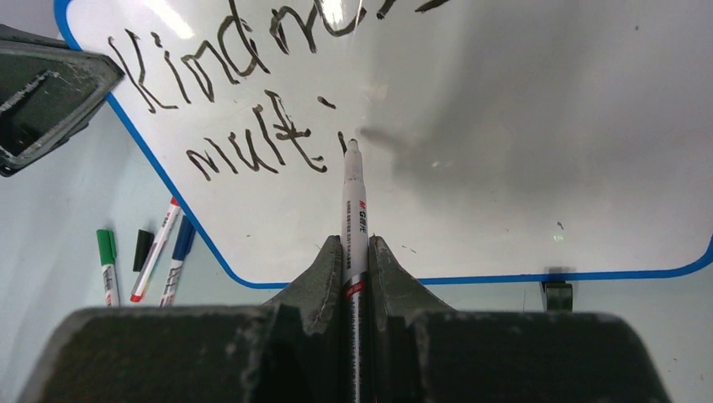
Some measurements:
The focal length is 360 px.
Question: What's the distance from my viewpoint to pixel (x=340, y=59) in mm? Roughly is fine.
Answer: 158 mm

Question: Give the depth of pixel (x=603, y=235) relative to the camera. In mm, please. Roughly is fine.
Answer: 184 mm

Question: Need the farther of pixel (x=297, y=25) and pixel (x=425, y=211) from the camera.
Answer: pixel (x=425, y=211)

